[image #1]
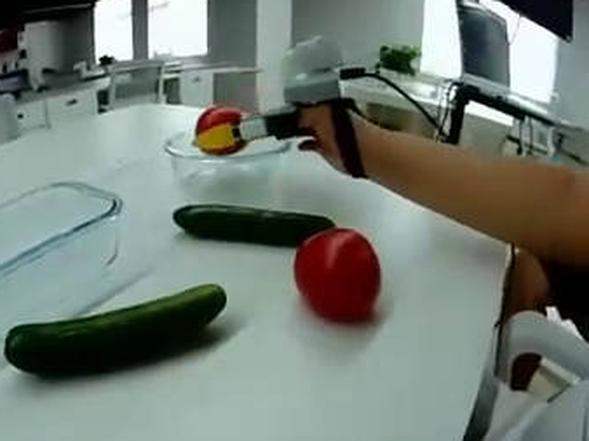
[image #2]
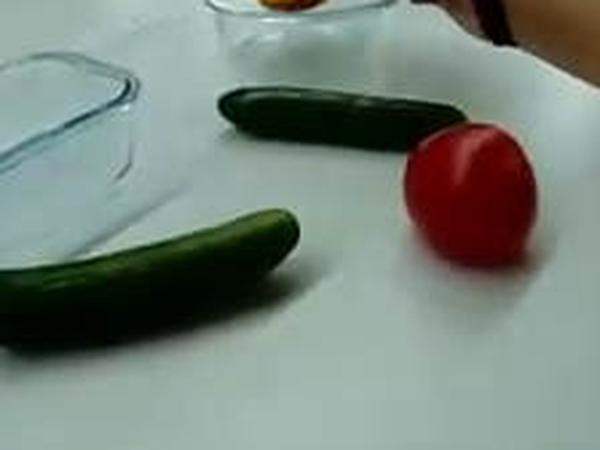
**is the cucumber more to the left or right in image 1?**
Left.

